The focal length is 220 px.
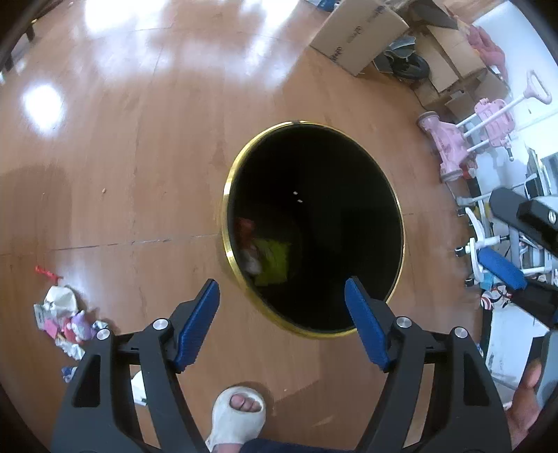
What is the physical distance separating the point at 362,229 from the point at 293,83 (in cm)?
55.5

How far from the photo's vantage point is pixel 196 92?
449 mm

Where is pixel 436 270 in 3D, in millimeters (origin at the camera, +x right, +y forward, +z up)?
(677, 734, -197)

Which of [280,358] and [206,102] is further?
[206,102]

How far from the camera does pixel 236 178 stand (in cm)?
17.7

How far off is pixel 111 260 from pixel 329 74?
3.085 ft

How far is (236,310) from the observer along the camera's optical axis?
0.40 metres

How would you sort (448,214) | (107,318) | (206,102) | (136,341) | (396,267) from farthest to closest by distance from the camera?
(448,214) → (206,102) → (107,318) → (396,267) → (136,341)

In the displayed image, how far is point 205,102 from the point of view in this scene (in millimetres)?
455

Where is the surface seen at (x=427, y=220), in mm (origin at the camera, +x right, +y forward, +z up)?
(630, 762, 24)

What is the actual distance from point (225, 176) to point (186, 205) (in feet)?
0.35

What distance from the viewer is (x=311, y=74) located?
2.130 feet

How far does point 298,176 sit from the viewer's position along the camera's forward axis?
346 mm

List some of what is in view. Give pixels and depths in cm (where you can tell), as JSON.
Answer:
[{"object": "yellow-green wrapper", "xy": [274, 260], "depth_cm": 41.3}, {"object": "pink toy scooter", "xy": [467, 136]}, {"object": "small red scrap", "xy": [46, 273]}]

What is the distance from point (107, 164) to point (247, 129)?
343 mm

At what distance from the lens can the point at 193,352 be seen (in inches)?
2.84

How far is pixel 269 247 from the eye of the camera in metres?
0.42

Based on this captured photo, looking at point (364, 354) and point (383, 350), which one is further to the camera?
point (364, 354)
